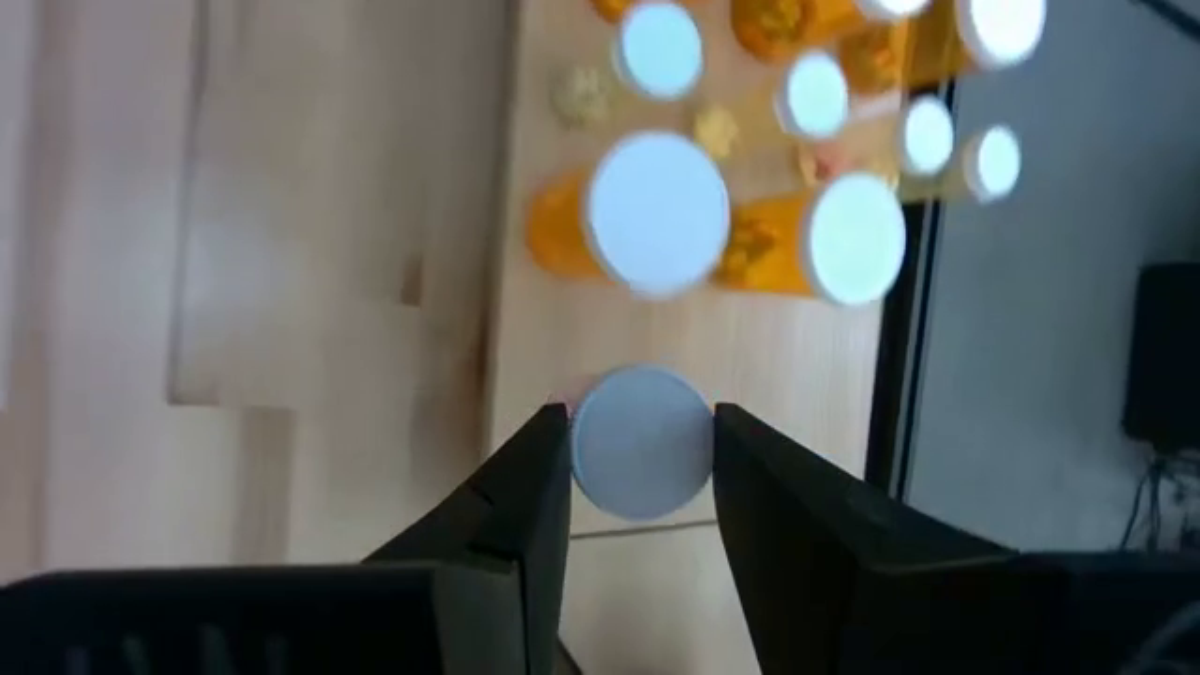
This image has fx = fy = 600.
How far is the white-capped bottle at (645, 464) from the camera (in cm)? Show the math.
True size ≈ 2.5 cm
Edge pixels: (625, 366), (657, 518)
Size in the image = √((657 - 625)² + (518 - 366)²) = 155 px
Depth = focal length · true size / size in the image = 600 · 2.5 / 155 = 9.7 cm
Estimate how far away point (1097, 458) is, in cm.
209.8
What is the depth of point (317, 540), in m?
0.246
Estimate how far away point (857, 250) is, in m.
0.203
